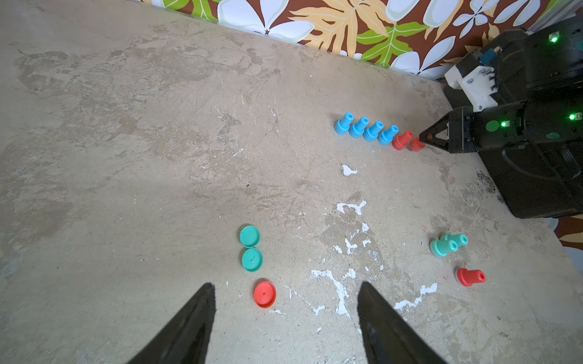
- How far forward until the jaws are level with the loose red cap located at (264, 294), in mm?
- 98 millimeters.
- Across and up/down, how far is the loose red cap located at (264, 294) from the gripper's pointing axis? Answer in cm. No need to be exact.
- 3 centimeters to the left / 14 centimeters down.
